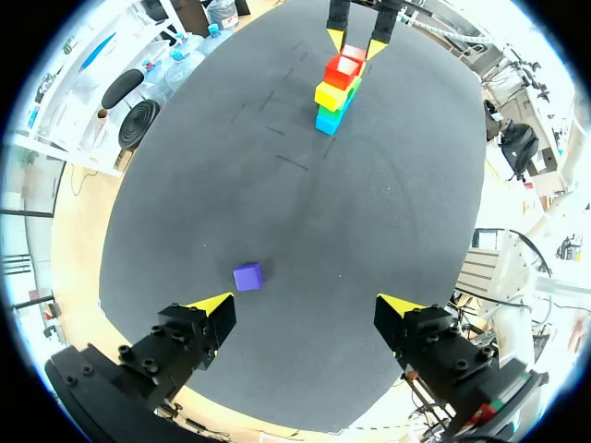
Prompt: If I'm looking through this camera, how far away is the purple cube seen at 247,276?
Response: 23.6cm

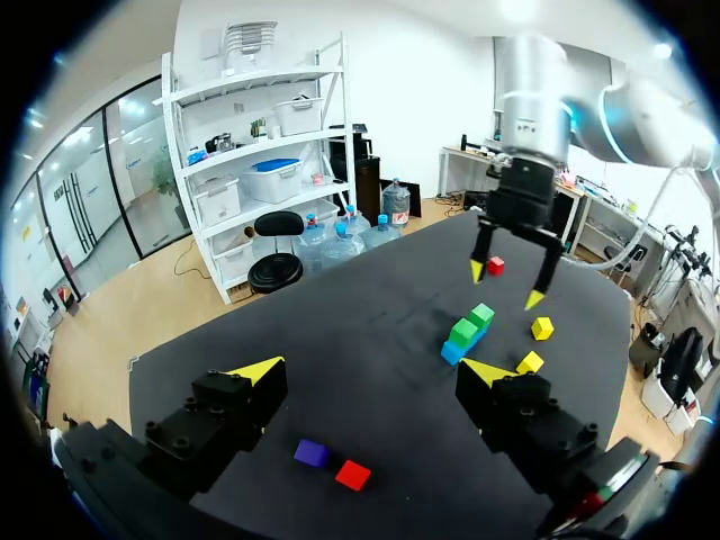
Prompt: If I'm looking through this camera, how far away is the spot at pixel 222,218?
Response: 120.3cm

